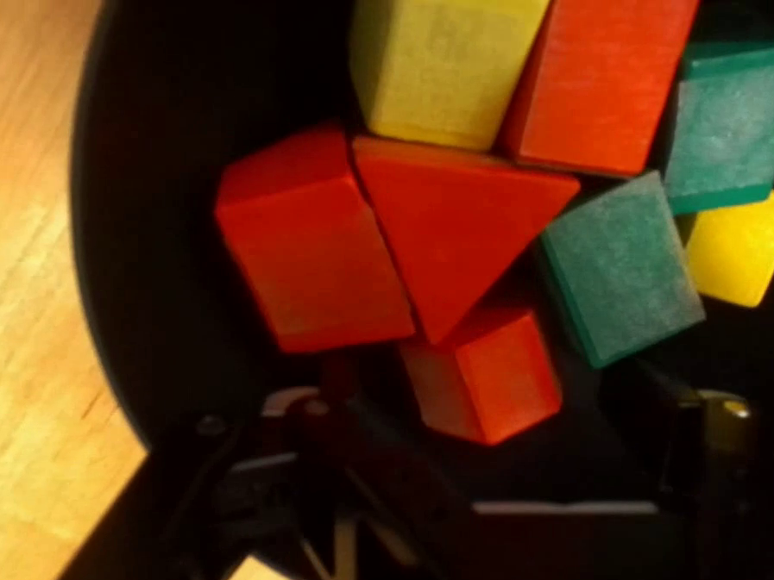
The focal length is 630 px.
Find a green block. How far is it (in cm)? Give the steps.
Pixel: (623, 263)
Opposite edges: (556, 301), (682, 244)
Span in the image = sqrt((682 - 556)^2 + (301 - 244)^2) = 138 px
Real span ≈ 2.9 cm
Distance = focal length * real span / span in the image = 630 * 2.9 / 138 = 13.2 cm
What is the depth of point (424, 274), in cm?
12.9
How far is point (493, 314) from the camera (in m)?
0.14
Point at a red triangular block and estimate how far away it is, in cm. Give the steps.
Pixel: (458, 223)
Opposite edges: (368, 139), (509, 266)
Span in the image = sqrt((509 - 368)^2 + (266 - 139)^2) = 190 px
Real span ≈ 3.8 cm
Distance = focal length * real span / span in the image = 630 * 3.8 / 190 = 12.6 cm
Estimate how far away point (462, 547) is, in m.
0.08
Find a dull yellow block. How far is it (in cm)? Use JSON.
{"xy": [456, 78], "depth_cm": 11.4}
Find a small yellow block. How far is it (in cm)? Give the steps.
Pixel: (743, 246)
Opposite edges: (721, 300), (750, 203)
Span in the image = sqrt((750 - 721)^2 + (300 - 203)^2) = 101 px
Real span ≈ 2.3 cm
Distance = focal length * real span / span in the image = 630 * 2.3 / 101 = 14.3 cm
